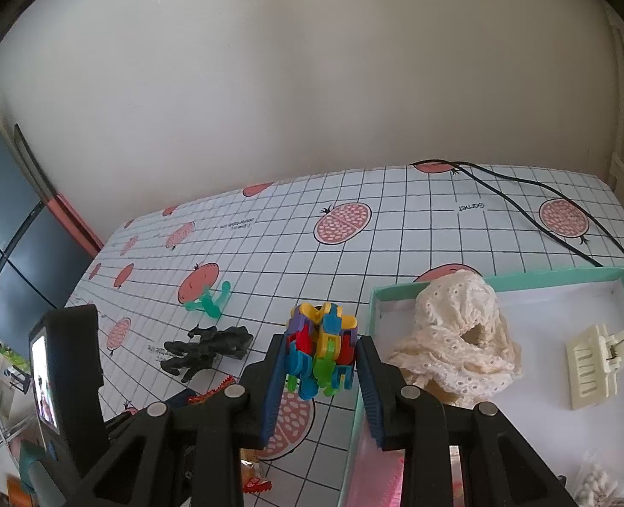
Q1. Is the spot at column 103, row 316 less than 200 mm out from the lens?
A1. Nope.

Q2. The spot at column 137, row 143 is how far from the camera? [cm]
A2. I'd estimate 57.1 cm.

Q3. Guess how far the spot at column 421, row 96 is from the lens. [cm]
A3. Roughly 31.3 cm.

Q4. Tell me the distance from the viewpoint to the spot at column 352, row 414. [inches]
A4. Its depth is about 6.0 in.

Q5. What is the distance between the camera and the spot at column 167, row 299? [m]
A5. It's roughly 0.325 m from the lens.

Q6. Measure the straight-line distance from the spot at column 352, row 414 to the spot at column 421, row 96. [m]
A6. 0.400 m

